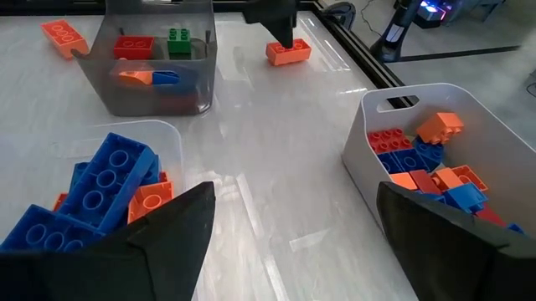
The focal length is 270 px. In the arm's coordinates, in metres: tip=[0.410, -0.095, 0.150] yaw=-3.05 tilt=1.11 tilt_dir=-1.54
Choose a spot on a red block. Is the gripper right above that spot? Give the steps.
Red block: at (132, 48)
Where the gripper would land: (259, 299)
Gap right in the image ≈ -0.191 m
Gap up in the image ≈ 0.303 m
Image right, in the arm's axes = (cos(yaw), sin(yaw)) = (cos(-3.05), sin(-3.05)) = (-0.996, -0.091)
Image up, in the arm's axes = (-sin(yaw), cos(yaw)) = (0.091, -0.996)
Move = gap right × image right + gap up × image up = -0.191 × (-0.996, -0.091) + 0.303 × (0.091, -0.996) = (0.218, -0.284) m
Goal = tip + move = (0.410, -0.095) + (0.218, -0.284) = (0.628, -0.379) m
Length of the move = √(0.218² + (-0.284)²) = 0.358 m
Lined up (within 0.02 m)? 0.358 ≥ 0.02, so no
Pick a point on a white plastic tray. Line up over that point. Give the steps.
White plastic tray: at (39, 157)
Where the gripper would land: (259, 299)
Gap right in the image ≈ -0.231 m
Gap up in the image ≈ 0.122 m
Image right, in the arm's axes = (cos(yaw), sin(yaw)) = (cos(-3.05), sin(-3.05)) = (-0.996, -0.091)
Image up, in the arm's axes = (-sin(yaw), cos(yaw)) = (0.091, -0.996)
Move = gap right × image right + gap up × image up = -0.231 × (-0.996, -0.091) + 0.122 × (0.091, -0.996) = (0.241, -0.100) m
Goal = tip + move = (0.410, -0.095) + (0.241, -0.100) = (0.651, -0.195) m
Length of the move = √(0.241² + (-0.100)²) = 0.261 m
Lined up before moving (within 0.02 m)? 0.261 ≥ 0.02, so no
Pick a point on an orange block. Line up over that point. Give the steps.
Orange block: at (65, 38)
Where the gripper would land: (259, 299)
Gap right in the image ≈ -0.287 m
Gap up in the image ≈ 0.315 m
Image right, in the arm's axes = (cos(yaw), sin(yaw)) = (cos(-3.05), sin(-3.05)) = (-0.996, -0.091)
Image up, in the arm's axes = (-sin(yaw), cos(yaw)) = (0.091, -0.996)
Move = gap right × image right + gap up × image up = -0.287 × (-0.996, -0.091) + 0.315 × (0.091, -0.996) = (0.315, -0.288) m
Goal = tip + move = (0.410, -0.095) + (0.315, -0.288) = (0.725, -0.383) m
Length of the move = √(0.315² + (-0.288)²) = 0.427 m
Lined up before moving (within 0.02 m)? 0.427 ≥ 0.02, so no
